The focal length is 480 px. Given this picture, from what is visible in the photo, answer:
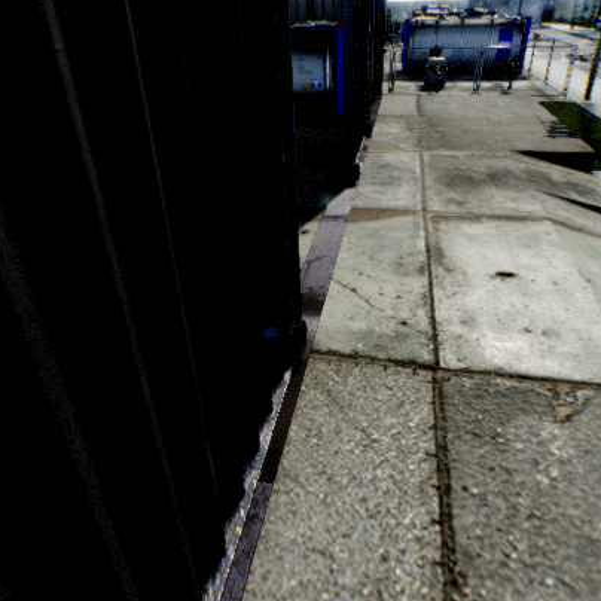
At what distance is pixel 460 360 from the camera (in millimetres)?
5626

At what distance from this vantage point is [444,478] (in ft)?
14.3

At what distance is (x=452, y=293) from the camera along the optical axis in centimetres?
680

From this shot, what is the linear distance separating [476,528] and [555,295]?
3949mm

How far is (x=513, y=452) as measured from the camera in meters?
4.56

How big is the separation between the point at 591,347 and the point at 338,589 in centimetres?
412

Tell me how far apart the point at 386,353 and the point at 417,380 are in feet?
1.78

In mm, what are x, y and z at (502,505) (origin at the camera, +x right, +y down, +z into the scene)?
(1696, 1692, 4142)

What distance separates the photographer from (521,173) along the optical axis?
10910mm

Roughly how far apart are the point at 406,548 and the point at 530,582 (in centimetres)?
88

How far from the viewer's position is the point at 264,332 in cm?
437

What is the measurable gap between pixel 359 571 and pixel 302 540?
19.2 inches

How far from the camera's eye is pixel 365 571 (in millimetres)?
3752

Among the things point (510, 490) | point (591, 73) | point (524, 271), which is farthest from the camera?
point (591, 73)

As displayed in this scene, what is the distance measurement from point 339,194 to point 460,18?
72.7 feet

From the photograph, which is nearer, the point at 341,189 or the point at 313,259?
the point at 313,259

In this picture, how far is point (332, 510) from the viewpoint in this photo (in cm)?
416

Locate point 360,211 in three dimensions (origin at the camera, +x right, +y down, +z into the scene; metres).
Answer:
(1.22, -1.79, 9.34)

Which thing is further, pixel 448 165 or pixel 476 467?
pixel 448 165

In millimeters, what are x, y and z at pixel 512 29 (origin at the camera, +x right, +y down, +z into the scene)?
(11952, -15266, 25281)

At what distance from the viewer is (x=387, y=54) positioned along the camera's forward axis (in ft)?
122

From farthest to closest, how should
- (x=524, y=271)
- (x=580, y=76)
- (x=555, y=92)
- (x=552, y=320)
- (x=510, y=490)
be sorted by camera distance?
(x=580, y=76), (x=555, y=92), (x=524, y=271), (x=552, y=320), (x=510, y=490)
